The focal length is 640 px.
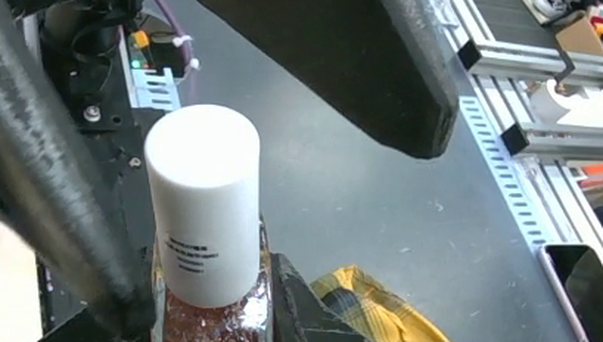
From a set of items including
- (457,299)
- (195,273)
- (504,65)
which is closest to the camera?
(195,273)

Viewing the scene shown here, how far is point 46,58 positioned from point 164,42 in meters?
0.12

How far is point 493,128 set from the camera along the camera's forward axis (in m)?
0.75

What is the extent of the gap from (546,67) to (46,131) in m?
0.86

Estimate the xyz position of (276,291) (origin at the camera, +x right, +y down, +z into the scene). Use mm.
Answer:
(-5, 22, 114)

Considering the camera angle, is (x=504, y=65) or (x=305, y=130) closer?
(x=305, y=130)

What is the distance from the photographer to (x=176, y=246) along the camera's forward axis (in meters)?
0.09

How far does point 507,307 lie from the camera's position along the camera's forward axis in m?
0.60

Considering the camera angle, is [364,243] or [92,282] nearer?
[92,282]

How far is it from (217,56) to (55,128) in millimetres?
553

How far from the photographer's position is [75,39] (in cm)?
48.8

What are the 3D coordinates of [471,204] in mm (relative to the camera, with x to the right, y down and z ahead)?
(165, 33, 661)

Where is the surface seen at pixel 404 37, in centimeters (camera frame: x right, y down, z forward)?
(1.4, -1.9, 9.4)

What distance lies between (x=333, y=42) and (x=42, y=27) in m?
0.46

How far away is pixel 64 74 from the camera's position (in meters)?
0.50

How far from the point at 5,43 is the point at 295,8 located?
0.05m

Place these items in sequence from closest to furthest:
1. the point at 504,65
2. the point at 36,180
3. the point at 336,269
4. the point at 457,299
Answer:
the point at 36,180 → the point at 336,269 → the point at 457,299 → the point at 504,65

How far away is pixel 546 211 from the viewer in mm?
714

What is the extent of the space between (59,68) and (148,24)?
116 millimetres

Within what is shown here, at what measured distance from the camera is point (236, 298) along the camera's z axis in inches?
4.12

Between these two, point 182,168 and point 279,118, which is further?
point 279,118

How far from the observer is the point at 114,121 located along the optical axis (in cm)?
50.1

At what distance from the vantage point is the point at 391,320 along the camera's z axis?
20.30 inches
